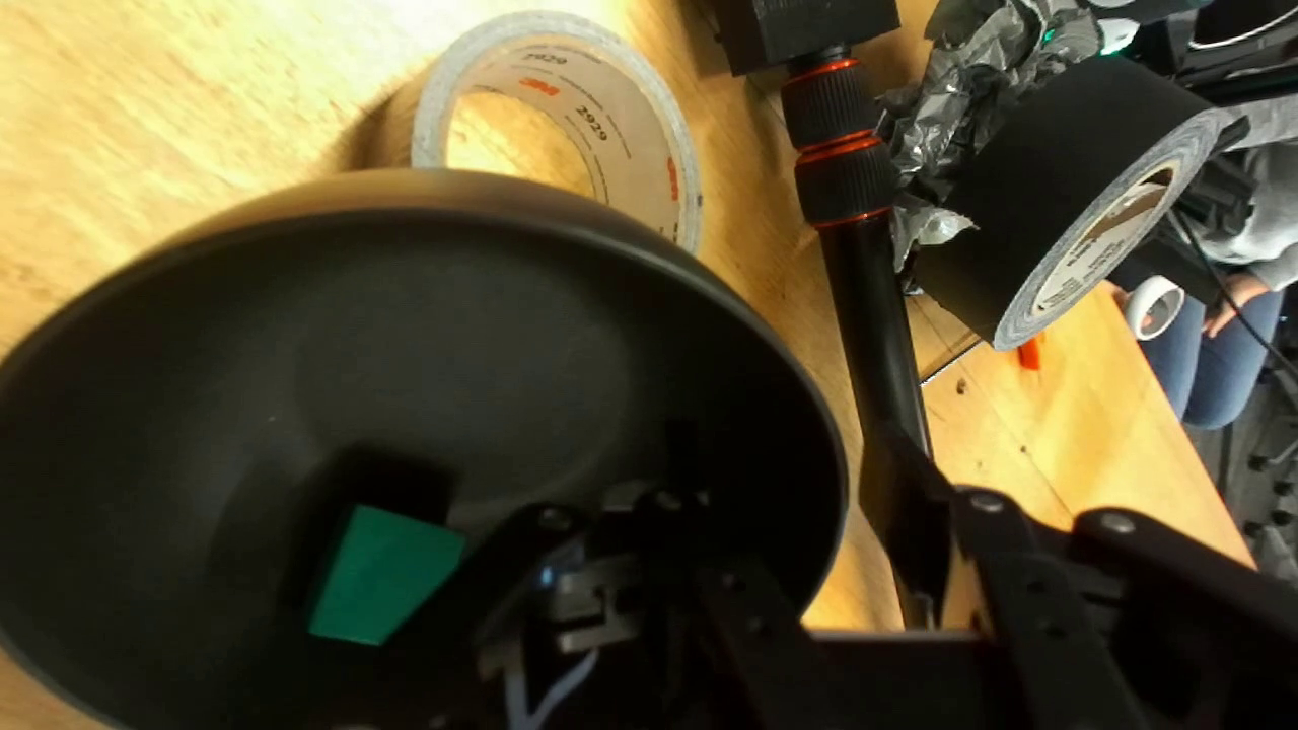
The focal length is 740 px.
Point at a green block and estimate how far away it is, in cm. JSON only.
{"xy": [385, 577], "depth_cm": 19.7}
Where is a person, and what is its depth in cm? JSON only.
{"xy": [1216, 350], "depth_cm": 139.8}
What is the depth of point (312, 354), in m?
0.19
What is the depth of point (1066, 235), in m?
0.28
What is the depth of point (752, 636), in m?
0.09
